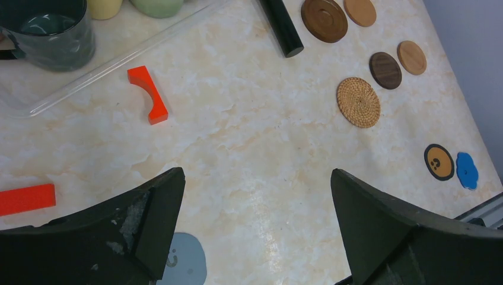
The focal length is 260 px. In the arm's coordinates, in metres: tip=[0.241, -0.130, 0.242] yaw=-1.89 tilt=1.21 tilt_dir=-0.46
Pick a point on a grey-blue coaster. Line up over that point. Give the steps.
Grey-blue coaster: pixel (185, 272)
Going straight down, the gripper lands at: (196, 205)
Error right in the image: about -0.007 m
Error up in the image: about -0.085 m
Image right, in the arm's axes = (cos(yaw), sin(yaw)) = (cos(-1.89), sin(-1.89)) = (-0.314, -0.949)
Image up, in the arm's axes = (-sin(yaw), cos(yaw)) = (0.949, -0.314)
Move = error right * image right + error up * image up = -0.007 * (-0.314, -0.949) + (-0.085) * (0.949, -0.314) = (-0.078, 0.033) m
Goal = tip + move = (0.241, -0.130) + (-0.078, 0.033) = (0.163, -0.097) m
Length of the move = sqrt((-0.078)^2 + 0.033^2) = 0.085 m
Lined up to begin with (within 0.02 m)? 0.085 >= 0.02, so no
